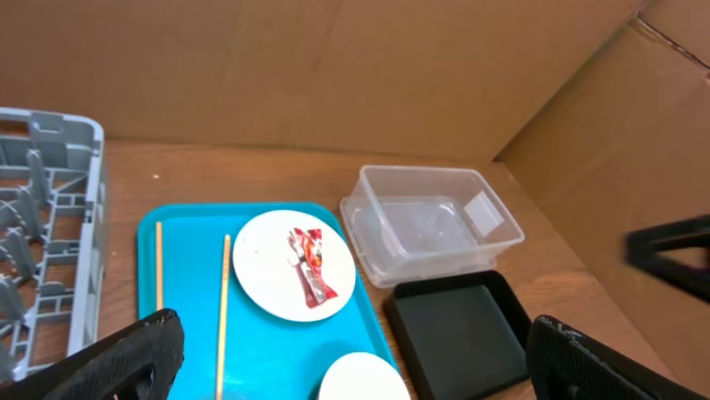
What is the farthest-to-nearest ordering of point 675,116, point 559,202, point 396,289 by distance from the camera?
point 559,202, point 675,116, point 396,289

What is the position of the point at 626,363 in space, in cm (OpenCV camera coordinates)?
(5.0, 3.0, 6.6)

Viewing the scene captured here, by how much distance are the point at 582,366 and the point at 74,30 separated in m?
0.58

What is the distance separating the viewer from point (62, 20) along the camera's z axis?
1.374ft

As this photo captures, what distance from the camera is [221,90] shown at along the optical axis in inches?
22.31

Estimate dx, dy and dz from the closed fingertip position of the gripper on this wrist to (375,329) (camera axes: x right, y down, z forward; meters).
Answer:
(0.029, 0.154, 0.432)

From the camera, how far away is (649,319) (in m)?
0.81

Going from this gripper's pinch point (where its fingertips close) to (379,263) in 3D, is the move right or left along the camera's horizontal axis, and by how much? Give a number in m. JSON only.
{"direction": "right", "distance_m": 0.038}

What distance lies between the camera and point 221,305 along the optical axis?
461 mm

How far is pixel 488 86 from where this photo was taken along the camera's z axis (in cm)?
79.4

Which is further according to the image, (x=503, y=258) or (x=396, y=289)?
(x=503, y=258)

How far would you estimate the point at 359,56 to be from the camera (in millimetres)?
610

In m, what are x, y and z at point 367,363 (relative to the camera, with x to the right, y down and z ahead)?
(0.015, 0.206, 0.455)

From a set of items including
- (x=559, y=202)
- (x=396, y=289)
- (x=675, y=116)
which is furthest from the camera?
(x=559, y=202)

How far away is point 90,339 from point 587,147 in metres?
1.03

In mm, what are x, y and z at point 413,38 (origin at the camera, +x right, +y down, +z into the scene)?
(98, -280, 620)

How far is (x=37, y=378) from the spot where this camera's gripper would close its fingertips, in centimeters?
6.3

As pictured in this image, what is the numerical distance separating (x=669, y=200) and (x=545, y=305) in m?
0.35

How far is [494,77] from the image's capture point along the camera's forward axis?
77.6 cm

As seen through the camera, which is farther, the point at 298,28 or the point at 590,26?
the point at 590,26

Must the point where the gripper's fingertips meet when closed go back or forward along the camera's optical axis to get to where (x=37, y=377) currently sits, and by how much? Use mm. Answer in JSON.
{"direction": "back", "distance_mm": 36}

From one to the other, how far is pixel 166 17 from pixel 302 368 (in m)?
0.48

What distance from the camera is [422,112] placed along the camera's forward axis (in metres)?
0.79

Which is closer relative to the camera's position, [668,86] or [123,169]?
[123,169]

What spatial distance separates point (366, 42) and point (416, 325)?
466 mm

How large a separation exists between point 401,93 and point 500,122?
35.3cm

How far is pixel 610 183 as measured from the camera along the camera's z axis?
859mm
